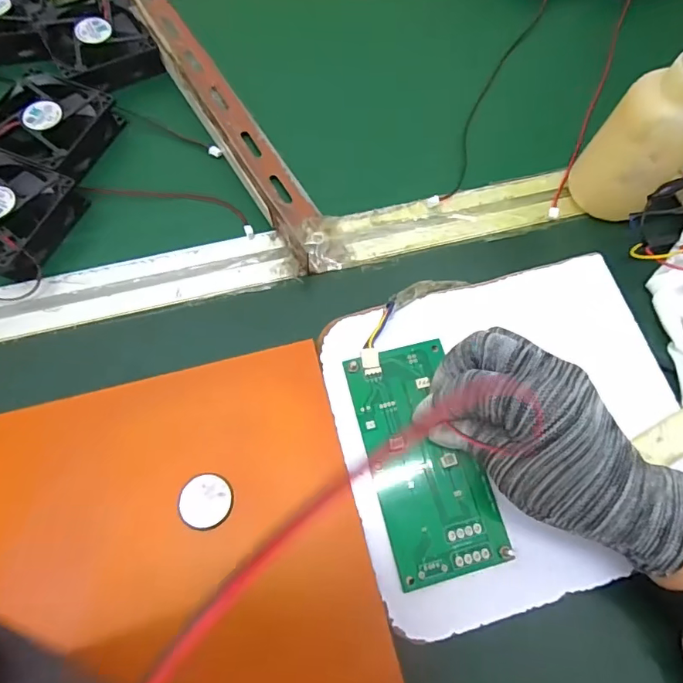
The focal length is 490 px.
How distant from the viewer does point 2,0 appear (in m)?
0.425

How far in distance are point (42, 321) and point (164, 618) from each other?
21.5 cm

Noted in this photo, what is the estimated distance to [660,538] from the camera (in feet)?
0.743

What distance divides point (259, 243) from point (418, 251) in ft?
0.389

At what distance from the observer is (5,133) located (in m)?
0.384

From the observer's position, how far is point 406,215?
37.6 centimetres

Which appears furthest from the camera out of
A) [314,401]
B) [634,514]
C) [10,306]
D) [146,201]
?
[146,201]

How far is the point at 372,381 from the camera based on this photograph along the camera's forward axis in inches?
12.05

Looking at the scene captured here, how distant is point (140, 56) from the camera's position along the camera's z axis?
0.431m

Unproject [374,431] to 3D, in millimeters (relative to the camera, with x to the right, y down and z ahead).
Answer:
(20, 55, 298)

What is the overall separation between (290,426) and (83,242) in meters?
0.222

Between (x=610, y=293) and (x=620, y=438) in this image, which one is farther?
(x=610, y=293)

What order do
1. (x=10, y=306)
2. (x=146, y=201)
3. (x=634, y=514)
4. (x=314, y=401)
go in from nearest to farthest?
(x=634, y=514), (x=314, y=401), (x=10, y=306), (x=146, y=201)

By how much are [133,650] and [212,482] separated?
0.085 metres

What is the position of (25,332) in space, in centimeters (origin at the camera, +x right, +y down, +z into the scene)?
(-21.7, -0.6, 34.4)

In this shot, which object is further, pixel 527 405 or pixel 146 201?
pixel 146 201

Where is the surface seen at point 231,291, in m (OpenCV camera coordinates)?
(-0.078, -0.036, 0.351)

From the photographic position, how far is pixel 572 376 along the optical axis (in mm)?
237

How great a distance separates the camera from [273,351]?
1.052 ft

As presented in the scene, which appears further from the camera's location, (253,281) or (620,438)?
(253,281)

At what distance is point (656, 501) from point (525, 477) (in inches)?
2.43

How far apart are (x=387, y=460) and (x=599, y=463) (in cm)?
11.5

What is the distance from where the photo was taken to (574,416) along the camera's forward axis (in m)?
0.224
